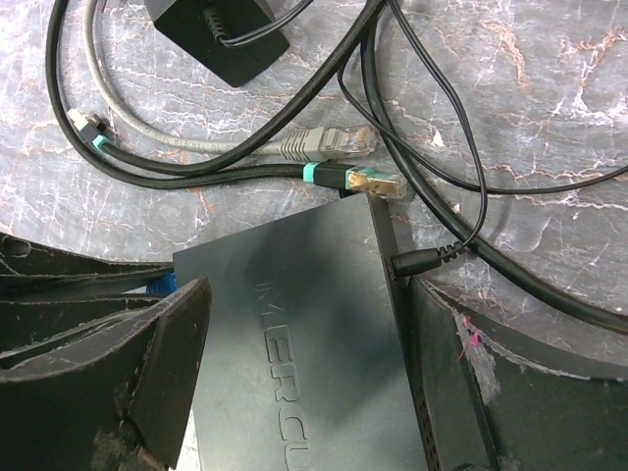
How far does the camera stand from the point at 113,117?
0.818ft

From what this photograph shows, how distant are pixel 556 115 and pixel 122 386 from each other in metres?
0.16

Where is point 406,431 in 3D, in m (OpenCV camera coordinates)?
(0.031, 0.064, 0.125)

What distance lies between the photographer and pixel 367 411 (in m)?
0.13

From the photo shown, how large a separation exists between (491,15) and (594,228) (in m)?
0.09

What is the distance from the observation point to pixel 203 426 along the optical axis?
0.533 ft

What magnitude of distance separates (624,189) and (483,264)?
0.05 m

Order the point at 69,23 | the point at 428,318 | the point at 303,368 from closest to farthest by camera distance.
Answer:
the point at 428,318 → the point at 303,368 → the point at 69,23

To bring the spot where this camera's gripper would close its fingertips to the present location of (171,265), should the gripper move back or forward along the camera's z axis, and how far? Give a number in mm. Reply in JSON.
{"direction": "forward", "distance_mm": 46}

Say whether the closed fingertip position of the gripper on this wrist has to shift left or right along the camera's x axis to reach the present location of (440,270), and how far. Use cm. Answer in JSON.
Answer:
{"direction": "right", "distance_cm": 5.2}

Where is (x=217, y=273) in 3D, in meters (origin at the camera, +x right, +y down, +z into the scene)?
(-0.041, 0.016, 0.167)

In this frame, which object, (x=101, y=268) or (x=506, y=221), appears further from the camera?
(x=101, y=268)

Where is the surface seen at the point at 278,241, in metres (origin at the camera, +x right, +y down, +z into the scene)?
(-0.014, 0.002, 0.154)

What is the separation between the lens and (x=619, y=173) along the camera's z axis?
12.5 centimetres

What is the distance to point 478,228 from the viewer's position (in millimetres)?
140

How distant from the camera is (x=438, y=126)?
154 millimetres

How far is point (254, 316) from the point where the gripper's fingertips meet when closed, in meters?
0.03

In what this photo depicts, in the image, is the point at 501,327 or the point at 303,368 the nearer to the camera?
the point at 501,327

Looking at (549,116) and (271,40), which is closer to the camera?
(549,116)

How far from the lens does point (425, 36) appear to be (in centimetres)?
15.9

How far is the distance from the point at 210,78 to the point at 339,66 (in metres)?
0.09

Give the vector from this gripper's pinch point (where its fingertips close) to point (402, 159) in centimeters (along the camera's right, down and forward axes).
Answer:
(3.9, -5.2, 0.8)

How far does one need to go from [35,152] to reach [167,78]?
14.1cm

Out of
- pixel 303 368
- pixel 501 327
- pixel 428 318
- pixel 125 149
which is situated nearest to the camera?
pixel 501 327

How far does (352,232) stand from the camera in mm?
139

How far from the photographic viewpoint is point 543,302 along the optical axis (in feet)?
0.43

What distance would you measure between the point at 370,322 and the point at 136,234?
0.528 ft
